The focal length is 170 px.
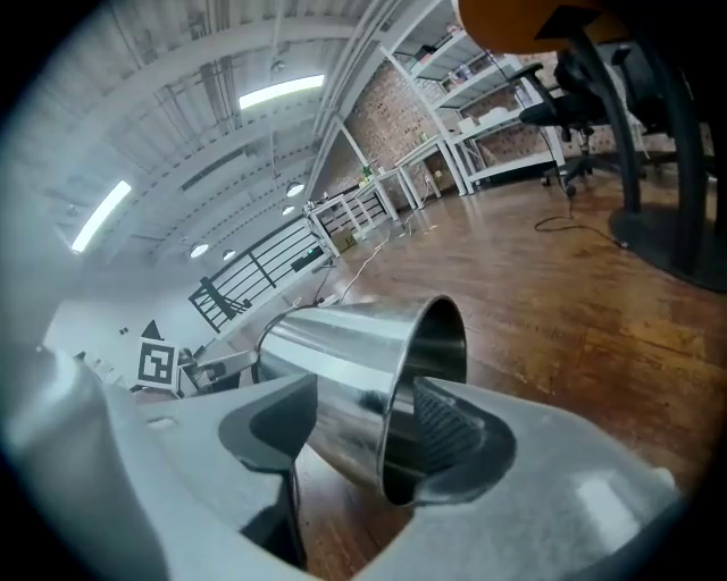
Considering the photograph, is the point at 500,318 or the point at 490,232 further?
the point at 490,232

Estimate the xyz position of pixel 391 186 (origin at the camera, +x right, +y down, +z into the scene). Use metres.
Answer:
(0.552, -2.227, 3.285)

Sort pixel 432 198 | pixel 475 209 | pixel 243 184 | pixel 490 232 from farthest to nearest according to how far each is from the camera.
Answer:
1. pixel 243 184
2. pixel 432 198
3. pixel 475 209
4. pixel 490 232

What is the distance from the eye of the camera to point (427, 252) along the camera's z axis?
0.87 metres

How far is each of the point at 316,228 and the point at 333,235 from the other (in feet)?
1.66

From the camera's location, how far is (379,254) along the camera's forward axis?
51.80 inches

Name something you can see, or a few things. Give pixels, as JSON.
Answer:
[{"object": "basket", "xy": [342, 342]}]

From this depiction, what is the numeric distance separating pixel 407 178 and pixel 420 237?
1.66 meters

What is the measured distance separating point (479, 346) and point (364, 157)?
4124 mm

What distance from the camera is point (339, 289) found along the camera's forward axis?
1132 millimetres

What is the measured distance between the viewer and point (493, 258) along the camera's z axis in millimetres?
525

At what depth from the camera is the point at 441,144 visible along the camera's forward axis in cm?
146.6

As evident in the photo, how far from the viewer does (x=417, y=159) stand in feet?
6.23

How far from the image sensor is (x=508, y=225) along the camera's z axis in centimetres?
63.9

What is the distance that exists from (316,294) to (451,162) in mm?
2008

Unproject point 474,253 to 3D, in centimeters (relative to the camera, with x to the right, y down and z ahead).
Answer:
(44.0, -15.4, 61.8)

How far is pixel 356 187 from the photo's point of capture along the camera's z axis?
3287 mm

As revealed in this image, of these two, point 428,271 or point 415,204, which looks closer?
point 428,271
